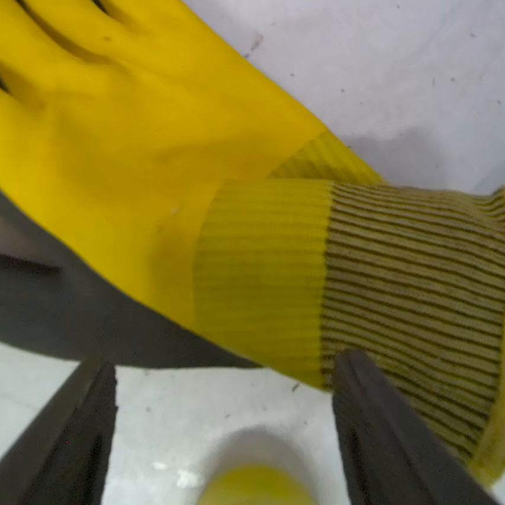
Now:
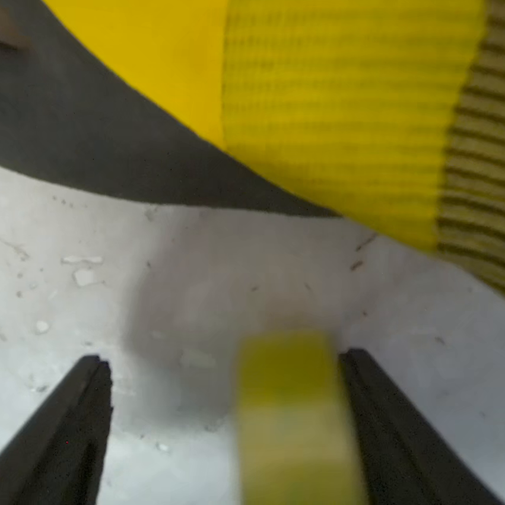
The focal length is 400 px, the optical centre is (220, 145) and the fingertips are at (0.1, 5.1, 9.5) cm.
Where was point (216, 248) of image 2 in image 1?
[197, 392]
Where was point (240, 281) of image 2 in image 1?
[217, 412]
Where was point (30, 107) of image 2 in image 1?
[64, 314]
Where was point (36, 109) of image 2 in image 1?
[68, 315]
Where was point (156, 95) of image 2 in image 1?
[154, 306]
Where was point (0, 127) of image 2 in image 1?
[42, 330]
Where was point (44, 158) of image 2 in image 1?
[74, 347]
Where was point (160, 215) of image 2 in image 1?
[154, 372]
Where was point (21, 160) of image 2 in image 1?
[56, 350]
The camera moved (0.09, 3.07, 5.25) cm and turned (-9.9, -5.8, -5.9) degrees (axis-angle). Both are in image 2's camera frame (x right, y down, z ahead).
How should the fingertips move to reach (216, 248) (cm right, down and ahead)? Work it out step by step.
Same point in image 1: (197, 392)
Lens distortion: small, but non-square pixels can throw off triangulation
Depth by eye: about 10.5 cm
Right of the camera: about -0.1 cm
Down from the camera: about 2.5 cm
From the fingertips = (right, down, depth) - fingertips = (-0.1, 2.5, 10.5) - (0.1, 5.1, 9.5) = (-0.2, -2.6, 1.0) cm
If I closed now, would that point be between the fingertips? no
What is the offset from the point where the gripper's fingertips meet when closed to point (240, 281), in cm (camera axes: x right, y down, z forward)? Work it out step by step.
Same point in image 1: (217, 412)
Lens distortion: small, but non-square pixels can throw off triangulation
Depth by eye: about 10.4 cm
Right of the camera: about 0.5 cm
Down from the camera: about 3.3 cm
From the fingertips = (right, down, depth) - fingertips = (0.5, 3.3, 10.4) - (0.1, 5.1, 9.5) = (0.4, -1.8, 0.9) cm
If I closed now, would that point be between the fingertips? no
